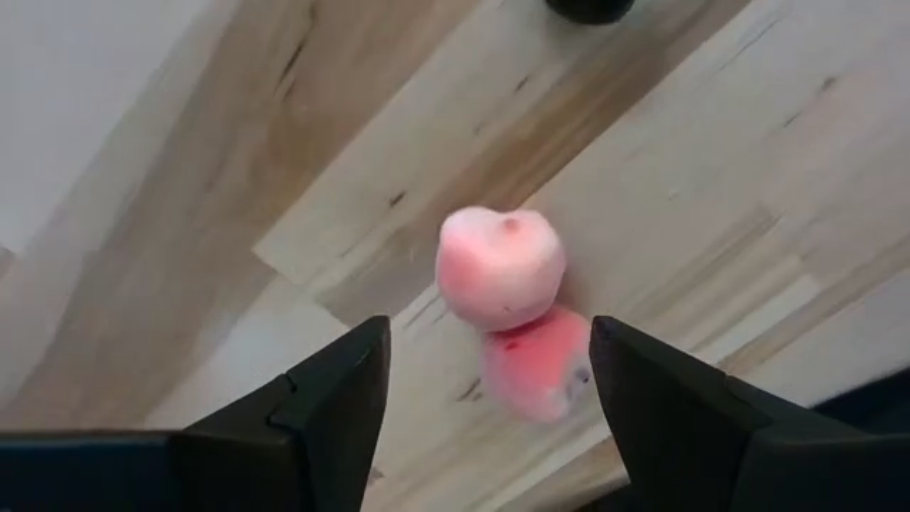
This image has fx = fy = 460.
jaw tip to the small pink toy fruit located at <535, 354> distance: 1.3 cm.
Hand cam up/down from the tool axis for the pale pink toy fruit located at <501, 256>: Up.
